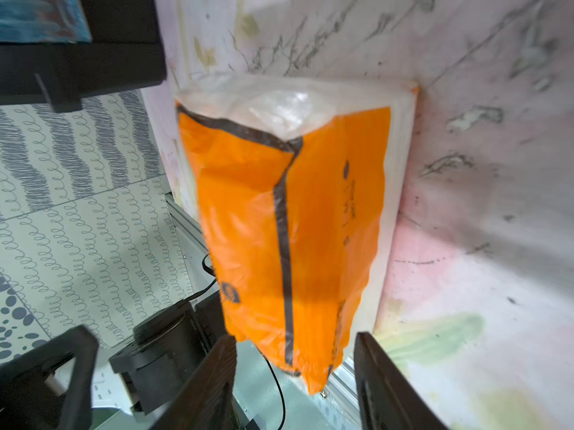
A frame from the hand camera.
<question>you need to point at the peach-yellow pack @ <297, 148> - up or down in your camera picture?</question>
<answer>up</answer>
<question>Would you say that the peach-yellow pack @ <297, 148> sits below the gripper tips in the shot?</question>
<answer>no</answer>
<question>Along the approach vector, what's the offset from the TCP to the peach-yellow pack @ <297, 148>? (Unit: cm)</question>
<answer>approx. 1.3 centimeters</answer>
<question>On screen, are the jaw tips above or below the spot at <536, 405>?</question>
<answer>above</answer>
